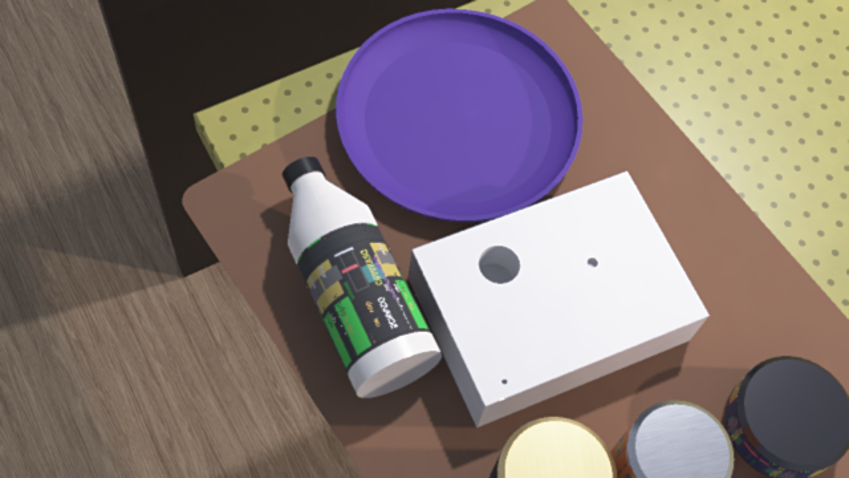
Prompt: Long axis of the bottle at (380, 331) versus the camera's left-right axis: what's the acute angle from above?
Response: 65 deg.

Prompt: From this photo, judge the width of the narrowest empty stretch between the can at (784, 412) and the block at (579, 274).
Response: 4.6 cm.

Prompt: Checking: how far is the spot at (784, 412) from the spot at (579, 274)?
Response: 17.3 cm.

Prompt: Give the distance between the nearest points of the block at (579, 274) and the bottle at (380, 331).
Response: 0.9 cm.

